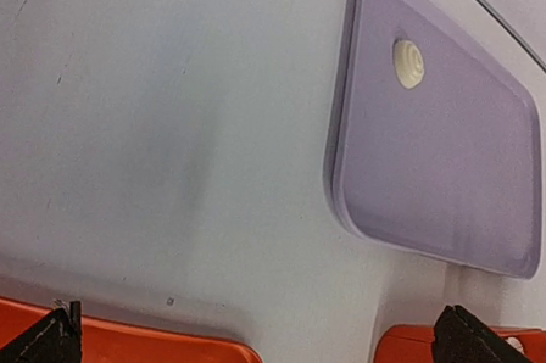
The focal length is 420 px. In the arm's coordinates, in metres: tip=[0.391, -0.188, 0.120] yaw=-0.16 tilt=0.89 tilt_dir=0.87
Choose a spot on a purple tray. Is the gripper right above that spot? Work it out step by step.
Purple tray: pixel (452, 171)
Going straight down, the gripper lands at: (132, 290)
Error right in the image: about 0.256 m
Error up in the image: about 0.081 m
Image right, in the arm's axes = (cos(yaw), sin(yaw)) = (cos(-0.16), sin(-0.16)) = (0.987, -0.159)
Image up, in the arm's axes = (-sin(yaw), cos(yaw)) = (0.159, 0.987)
Move = error right * image right + error up * image up = 0.256 * (0.987, -0.159) + 0.081 * (0.159, 0.987) = (0.266, 0.039) m
New position = tip + move = (0.391, -0.188) + (0.266, 0.039) = (0.657, -0.149) m
Distance to move = sqrt(0.266^2 + 0.039^2) = 0.269 m
Lined up (within 0.02 m)? 0.269 >= 0.02, so no
